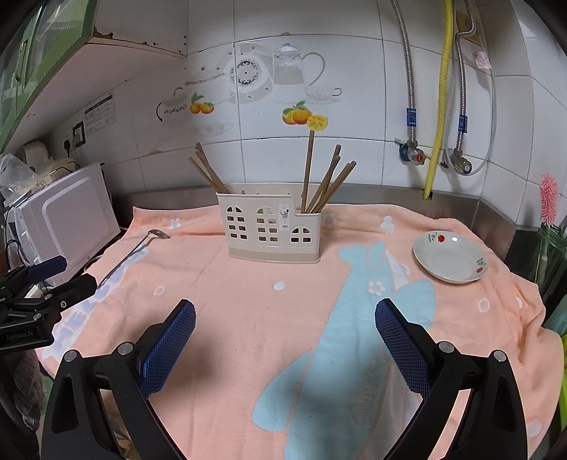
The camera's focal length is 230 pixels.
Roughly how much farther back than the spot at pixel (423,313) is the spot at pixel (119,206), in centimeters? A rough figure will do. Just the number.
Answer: 30
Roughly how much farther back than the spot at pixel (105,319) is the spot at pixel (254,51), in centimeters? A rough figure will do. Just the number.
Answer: 8
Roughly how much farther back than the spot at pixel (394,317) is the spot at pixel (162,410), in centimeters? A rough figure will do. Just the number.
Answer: 10
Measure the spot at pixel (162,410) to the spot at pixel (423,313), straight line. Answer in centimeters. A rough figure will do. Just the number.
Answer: 41
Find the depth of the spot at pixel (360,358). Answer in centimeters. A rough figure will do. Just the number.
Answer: 25
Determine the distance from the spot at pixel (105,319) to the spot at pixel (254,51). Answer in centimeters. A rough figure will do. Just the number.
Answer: 63
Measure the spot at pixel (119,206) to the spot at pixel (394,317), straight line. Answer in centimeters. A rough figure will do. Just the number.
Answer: 80
